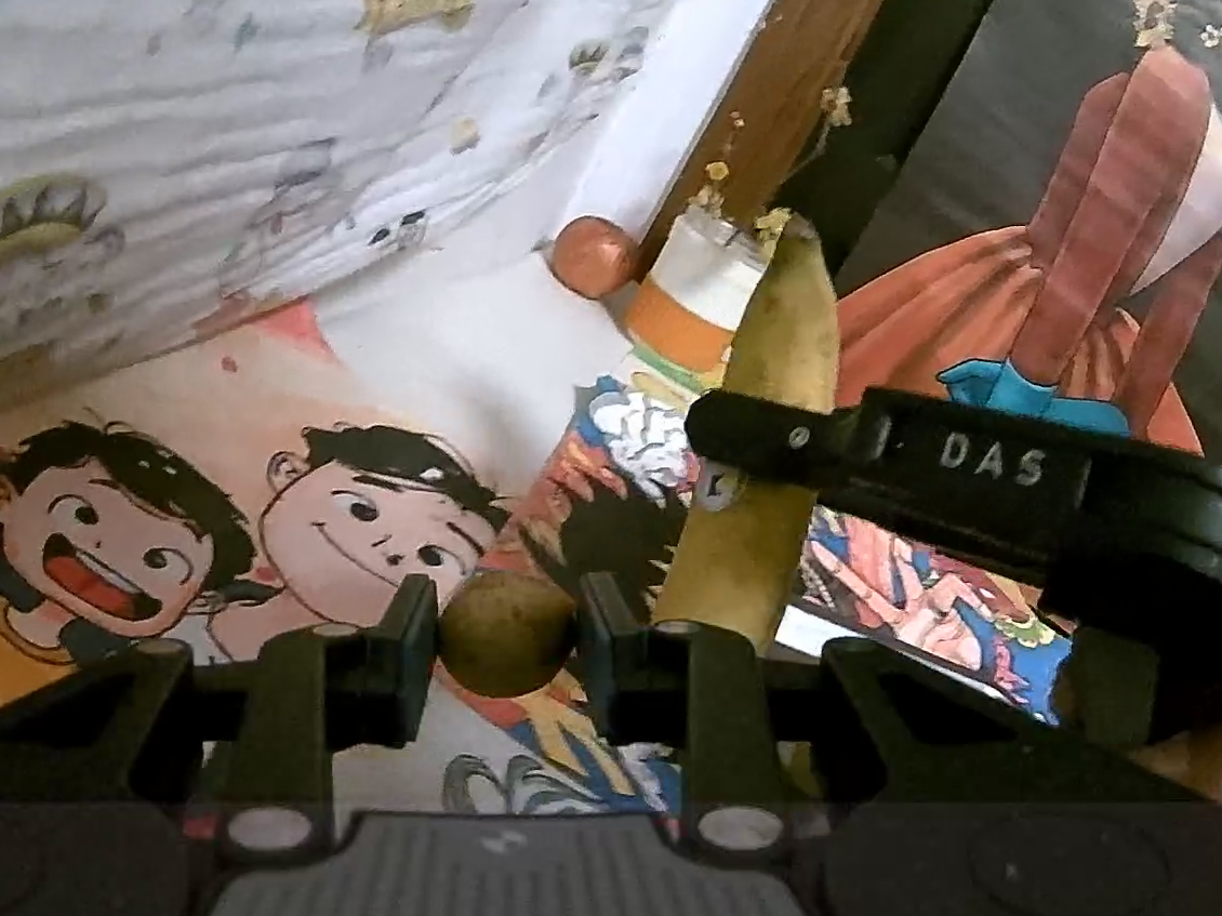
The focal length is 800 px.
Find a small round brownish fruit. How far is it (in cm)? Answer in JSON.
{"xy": [506, 632], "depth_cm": 13.3}
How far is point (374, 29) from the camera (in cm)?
21.6
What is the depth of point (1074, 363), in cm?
71.4
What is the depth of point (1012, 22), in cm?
64.7
